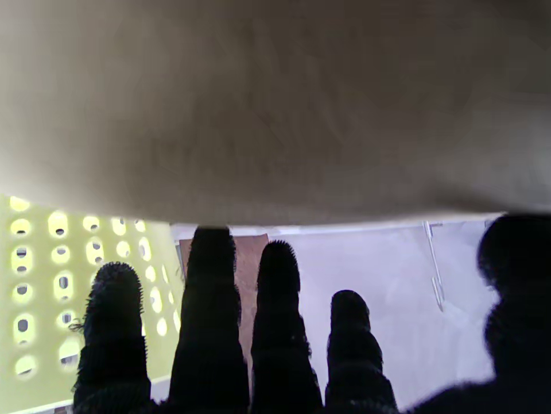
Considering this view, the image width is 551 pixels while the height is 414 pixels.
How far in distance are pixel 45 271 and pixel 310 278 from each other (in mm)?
527

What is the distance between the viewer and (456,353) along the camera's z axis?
0.814 meters

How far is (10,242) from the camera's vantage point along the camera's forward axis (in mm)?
167

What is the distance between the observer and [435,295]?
82.1 centimetres

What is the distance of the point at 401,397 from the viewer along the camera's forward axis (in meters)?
0.723

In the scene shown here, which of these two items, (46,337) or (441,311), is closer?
(46,337)

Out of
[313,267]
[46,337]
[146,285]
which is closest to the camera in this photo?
[46,337]

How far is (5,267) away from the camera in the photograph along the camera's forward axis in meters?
0.162

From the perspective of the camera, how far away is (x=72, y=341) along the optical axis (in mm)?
162

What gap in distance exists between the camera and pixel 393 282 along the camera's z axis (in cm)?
76.4

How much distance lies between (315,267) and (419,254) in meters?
0.339

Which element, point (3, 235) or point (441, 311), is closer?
point (3, 235)

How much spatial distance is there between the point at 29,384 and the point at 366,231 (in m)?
0.698

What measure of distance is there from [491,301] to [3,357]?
3.691 feet

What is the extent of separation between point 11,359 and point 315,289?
0.549 m

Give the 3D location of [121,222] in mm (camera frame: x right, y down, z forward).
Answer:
(-100, 10, 206)

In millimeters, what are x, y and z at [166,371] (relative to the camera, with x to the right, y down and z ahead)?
(-66, 100, 189)

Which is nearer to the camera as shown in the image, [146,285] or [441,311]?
[146,285]

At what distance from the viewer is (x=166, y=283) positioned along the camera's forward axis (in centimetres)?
22.0

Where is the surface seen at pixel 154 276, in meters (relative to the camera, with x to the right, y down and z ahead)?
(-0.082, 0.047, 0.212)

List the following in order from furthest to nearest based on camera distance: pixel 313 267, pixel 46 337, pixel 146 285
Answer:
pixel 313 267 → pixel 146 285 → pixel 46 337

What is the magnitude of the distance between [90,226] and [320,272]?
1.745ft

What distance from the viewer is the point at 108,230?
196 mm
